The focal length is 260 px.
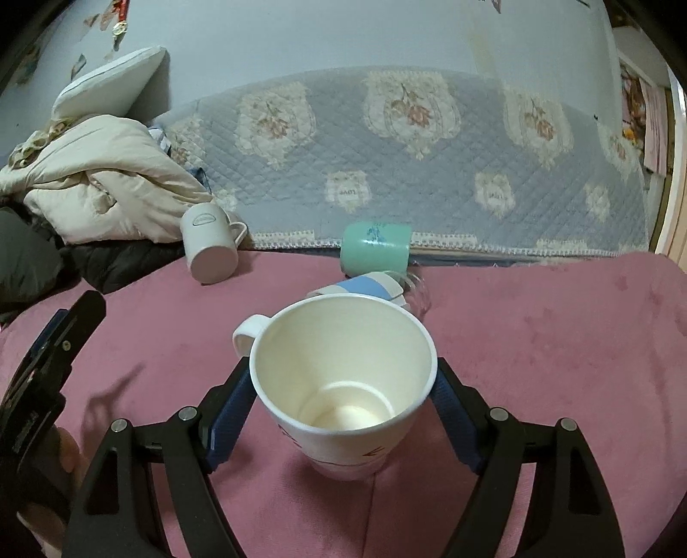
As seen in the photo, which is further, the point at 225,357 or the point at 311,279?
the point at 311,279

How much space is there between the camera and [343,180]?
480 mm

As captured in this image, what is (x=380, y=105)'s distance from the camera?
41.8cm

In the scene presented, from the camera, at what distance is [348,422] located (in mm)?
129

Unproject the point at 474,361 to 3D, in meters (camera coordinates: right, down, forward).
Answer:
(0.126, 0.069, 0.225)

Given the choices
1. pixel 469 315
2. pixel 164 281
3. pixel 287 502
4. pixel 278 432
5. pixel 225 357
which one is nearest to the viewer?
pixel 287 502

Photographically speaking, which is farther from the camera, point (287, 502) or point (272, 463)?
point (272, 463)

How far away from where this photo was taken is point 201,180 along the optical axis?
53.0cm

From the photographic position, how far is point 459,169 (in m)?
0.431

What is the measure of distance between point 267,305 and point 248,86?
1.738 ft

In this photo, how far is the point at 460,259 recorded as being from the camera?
16.92 inches

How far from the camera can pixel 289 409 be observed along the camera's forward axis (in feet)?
0.407

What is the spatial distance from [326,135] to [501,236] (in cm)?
39.2

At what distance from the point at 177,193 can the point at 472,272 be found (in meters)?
0.535

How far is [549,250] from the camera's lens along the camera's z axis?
1.309 feet

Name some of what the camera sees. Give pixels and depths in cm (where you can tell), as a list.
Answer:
- white mug [211,243]: 31.6 cm
- cup [344,386]: 13.9 cm
- cream quilt [99,185]
- pink blanket [537,344]: 22.5 cm
- clear bottle [416,295]
- grey quilted cover [430,172]: 44.4 cm

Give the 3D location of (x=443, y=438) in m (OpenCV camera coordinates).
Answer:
(0.077, 0.113, 0.169)

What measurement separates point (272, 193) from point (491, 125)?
0.476m
